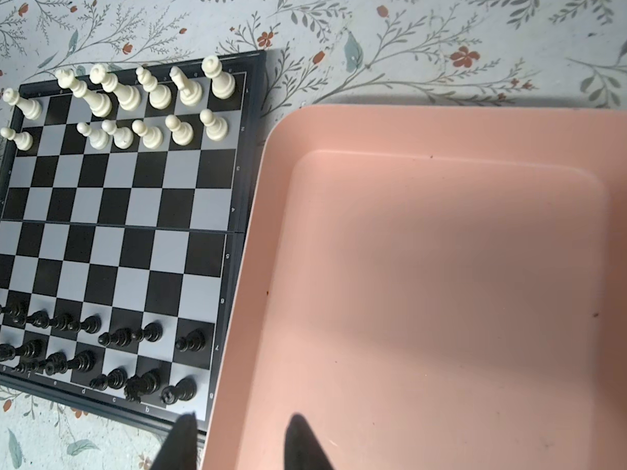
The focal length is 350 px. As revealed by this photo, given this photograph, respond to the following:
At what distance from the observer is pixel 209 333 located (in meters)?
0.212

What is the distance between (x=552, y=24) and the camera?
238 mm

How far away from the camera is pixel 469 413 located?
0.664ft

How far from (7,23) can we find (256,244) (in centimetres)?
40.5

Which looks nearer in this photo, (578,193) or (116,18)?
(578,193)

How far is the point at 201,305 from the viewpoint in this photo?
0.216 metres

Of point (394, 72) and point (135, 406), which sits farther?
point (394, 72)

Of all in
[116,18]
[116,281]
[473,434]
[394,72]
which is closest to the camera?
[473,434]

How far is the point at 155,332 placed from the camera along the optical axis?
0.211 m

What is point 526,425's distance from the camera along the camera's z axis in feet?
0.652

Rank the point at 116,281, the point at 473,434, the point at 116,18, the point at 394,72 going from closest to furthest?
1. the point at 473,434
2. the point at 116,281
3. the point at 394,72
4. the point at 116,18

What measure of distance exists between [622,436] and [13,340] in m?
0.375

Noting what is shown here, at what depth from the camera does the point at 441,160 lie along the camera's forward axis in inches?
9.08

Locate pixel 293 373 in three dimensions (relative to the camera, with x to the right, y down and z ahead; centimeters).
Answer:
(-1.4, 8.1, 21.7)

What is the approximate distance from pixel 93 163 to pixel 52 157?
48mm

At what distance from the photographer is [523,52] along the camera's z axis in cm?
23.8

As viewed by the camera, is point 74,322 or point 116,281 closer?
point 74,322

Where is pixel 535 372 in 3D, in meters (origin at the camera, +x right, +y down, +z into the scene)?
(0.108, 0.066, 0.203)

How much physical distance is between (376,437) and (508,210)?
0.140 meters

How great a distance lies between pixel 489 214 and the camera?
0.221 m

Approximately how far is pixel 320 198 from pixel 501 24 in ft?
0.484

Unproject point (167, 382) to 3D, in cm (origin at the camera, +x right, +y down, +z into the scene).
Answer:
(-9.5, 9.0, 21.0)

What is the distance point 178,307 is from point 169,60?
0.201 meters
